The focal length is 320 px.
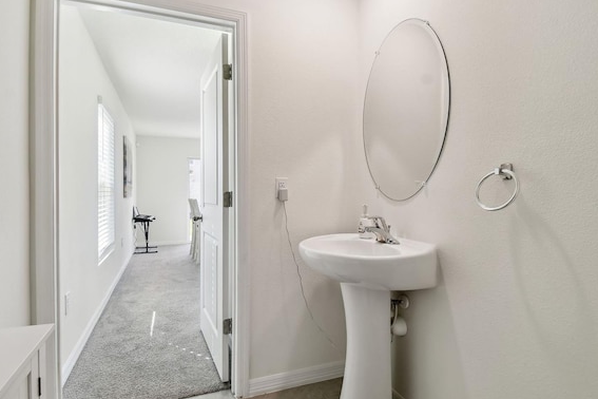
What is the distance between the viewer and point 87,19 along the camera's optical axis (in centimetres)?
230

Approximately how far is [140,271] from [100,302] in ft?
5.56

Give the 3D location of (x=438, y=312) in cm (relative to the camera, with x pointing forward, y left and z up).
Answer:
(139, -61, -50)

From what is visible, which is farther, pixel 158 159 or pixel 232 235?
pixel 158 159

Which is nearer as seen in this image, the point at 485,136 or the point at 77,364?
the point at 485,136

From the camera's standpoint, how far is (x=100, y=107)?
3.00m

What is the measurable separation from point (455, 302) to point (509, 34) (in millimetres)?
1009

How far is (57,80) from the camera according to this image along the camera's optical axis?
1.46 metres

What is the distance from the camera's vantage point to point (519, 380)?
105cm

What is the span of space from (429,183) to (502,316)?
598 millimetres

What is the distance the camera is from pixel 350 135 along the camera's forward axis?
77.0 inches

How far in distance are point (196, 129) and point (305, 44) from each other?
492cm

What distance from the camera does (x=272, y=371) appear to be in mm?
1783

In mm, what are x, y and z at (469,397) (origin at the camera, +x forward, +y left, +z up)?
(1227, -662, -767)

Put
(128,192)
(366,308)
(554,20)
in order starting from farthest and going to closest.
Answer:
1. (128,192)
2. (366,308)
3. (554,20)

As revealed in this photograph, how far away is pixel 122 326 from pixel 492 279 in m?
2.73

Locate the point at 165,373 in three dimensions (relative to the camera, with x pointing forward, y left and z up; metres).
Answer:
(1.94, 0.83, -1.07)

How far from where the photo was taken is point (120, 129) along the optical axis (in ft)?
14.2

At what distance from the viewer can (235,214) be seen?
1714mm

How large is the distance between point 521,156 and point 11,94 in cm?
185

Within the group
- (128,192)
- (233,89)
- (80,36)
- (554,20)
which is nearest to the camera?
(554,20)

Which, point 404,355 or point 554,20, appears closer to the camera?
point 554,20

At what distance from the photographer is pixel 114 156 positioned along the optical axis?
3762mm
